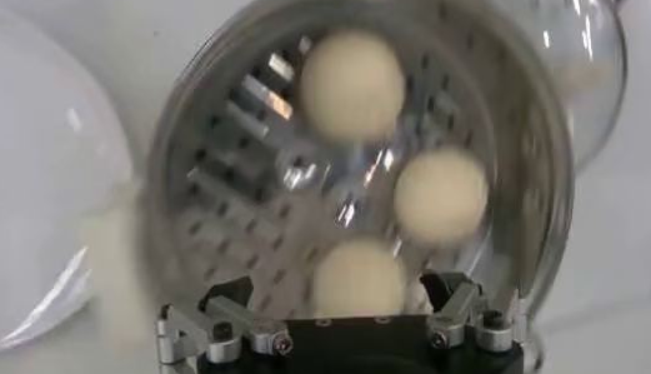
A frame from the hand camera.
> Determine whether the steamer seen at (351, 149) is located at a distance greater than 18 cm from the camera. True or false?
True
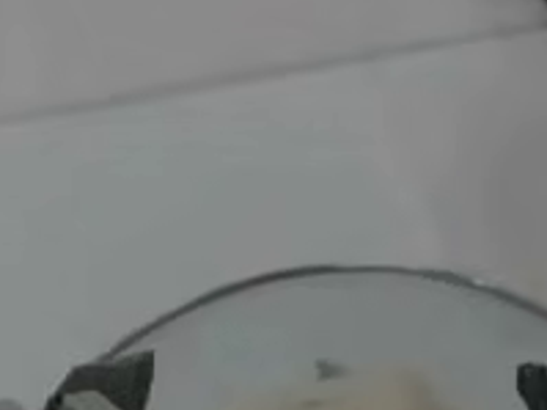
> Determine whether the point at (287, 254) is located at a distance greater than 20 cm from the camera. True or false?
True
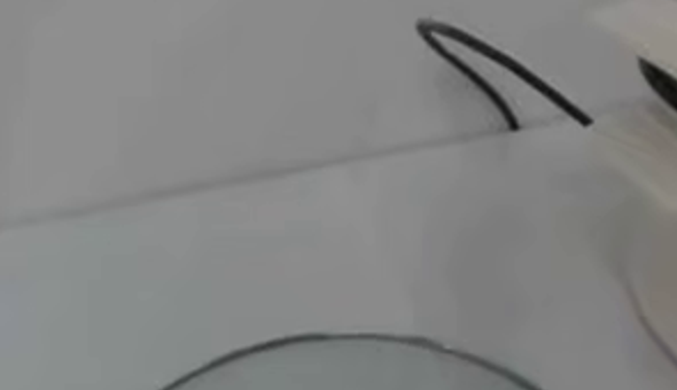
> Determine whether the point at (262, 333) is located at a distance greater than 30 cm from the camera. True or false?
True
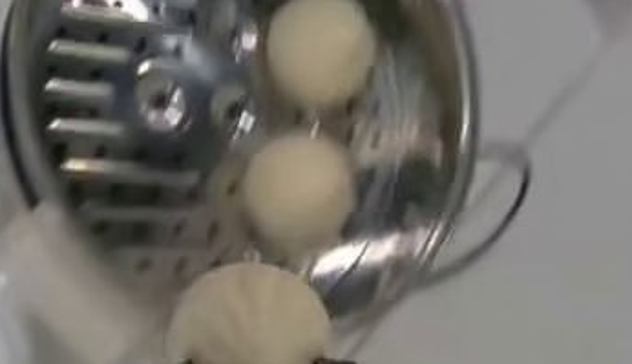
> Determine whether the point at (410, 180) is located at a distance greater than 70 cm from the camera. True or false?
False
